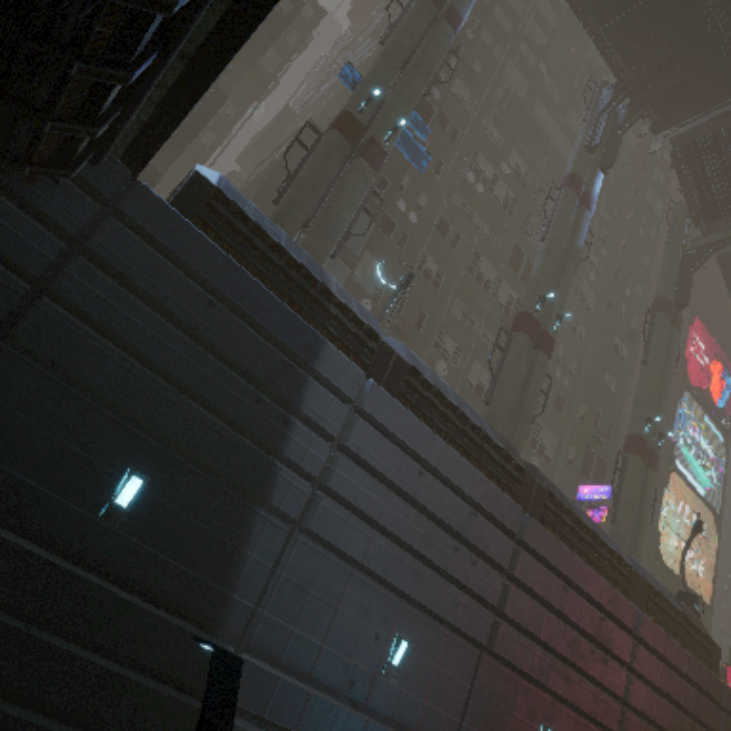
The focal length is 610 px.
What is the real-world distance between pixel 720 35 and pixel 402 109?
17.7 meters

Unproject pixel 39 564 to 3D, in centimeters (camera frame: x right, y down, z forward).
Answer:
(-472, 288, 864)

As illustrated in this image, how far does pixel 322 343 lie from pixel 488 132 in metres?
30.3

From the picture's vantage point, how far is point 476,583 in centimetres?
1419

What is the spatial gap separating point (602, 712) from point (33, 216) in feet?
58.5

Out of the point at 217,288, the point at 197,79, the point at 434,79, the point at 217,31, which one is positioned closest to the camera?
the point at 217,31

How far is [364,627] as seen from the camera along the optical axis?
482 inches

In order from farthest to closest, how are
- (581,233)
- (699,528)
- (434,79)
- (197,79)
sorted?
(581,233) → (699,528) → (434,79) → (197,79)

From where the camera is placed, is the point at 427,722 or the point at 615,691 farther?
the point at 615,691

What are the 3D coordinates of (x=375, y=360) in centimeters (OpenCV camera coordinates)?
(23, -10, 1421)

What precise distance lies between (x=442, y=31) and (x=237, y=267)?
18409 mm

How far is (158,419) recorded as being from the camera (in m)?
10.2

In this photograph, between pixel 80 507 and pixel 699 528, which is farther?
pixel 699 528

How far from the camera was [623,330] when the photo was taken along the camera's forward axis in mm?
41079

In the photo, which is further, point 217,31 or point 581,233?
point 581,233

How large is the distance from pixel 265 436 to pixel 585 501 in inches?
1112

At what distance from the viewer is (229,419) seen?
1103 cm

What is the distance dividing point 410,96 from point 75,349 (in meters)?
17.7

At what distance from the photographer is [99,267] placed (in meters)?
10.2

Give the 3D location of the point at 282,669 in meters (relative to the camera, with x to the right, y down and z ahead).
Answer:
(-1.55, 5.66, 11.16)

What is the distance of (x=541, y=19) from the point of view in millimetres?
44843

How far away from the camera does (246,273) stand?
1180 cm

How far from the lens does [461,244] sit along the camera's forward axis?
34.2 metres
